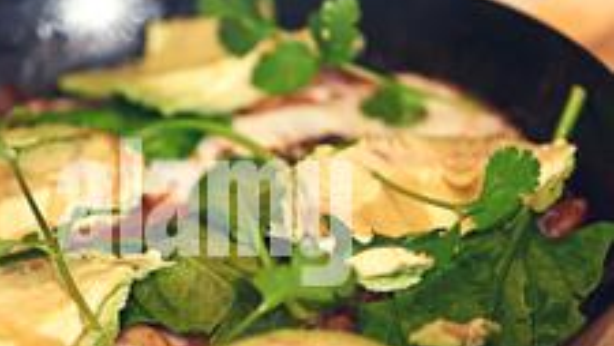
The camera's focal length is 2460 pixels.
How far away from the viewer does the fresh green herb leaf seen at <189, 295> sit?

26.5 in

